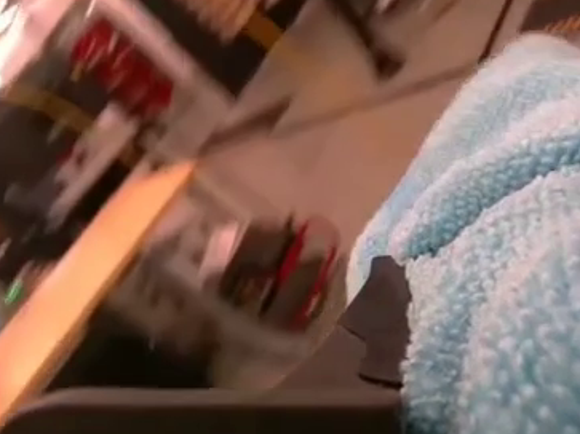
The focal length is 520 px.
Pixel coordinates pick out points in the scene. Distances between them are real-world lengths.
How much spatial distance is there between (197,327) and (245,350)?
0.796ft

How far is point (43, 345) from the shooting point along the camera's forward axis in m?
1.763

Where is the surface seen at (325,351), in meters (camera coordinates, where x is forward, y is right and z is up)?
(0.066, 0.005, -0.017)

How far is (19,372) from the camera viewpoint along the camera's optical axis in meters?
1.733

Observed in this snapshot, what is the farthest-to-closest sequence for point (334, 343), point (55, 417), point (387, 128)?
point (387, 128) → point (334, 343) → point (55, 417)

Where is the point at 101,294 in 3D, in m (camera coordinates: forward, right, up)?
(1.732, -0.579, -0.240)

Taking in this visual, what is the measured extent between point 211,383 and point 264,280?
548 mm

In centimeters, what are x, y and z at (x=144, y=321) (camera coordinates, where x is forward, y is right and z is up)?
(236.7, -61.3, -44.9)

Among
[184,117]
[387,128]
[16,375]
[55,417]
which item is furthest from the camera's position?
[184,117]

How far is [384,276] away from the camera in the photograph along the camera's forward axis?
0.298 feet

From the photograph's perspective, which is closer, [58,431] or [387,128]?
[58,431]

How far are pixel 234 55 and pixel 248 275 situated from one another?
2330 mm

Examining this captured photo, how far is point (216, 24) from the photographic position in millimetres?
4028

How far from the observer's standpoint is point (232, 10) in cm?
399.9

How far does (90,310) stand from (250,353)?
942mm

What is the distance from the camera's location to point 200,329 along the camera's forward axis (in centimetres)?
249.5

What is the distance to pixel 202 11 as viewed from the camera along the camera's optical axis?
398.6 centimetres

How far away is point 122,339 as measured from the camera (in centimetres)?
232.0

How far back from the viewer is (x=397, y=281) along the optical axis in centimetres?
8.8

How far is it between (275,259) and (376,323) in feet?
7.583

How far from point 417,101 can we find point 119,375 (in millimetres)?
2039

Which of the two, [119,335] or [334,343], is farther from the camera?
[119,335]
